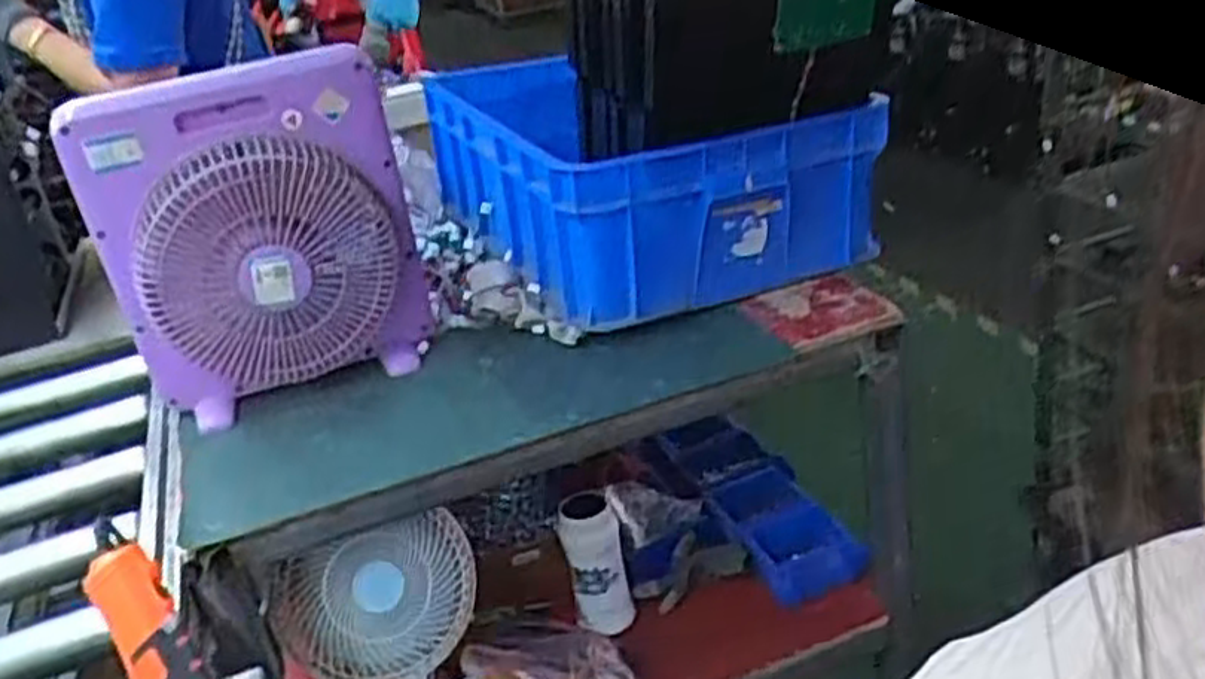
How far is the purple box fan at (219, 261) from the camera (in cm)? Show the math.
Edge pixels: (147, 83), (230, 426)
Real size: about 37.2 cm
Size in pixels = sqrt((230 - 147)^2 + (426 - 83)^2) = 353 px
Focal length: about 1020 px
Depth = focal length * real size / size in pixels = 1020 * 37.2 / 353 = 107.5 cm
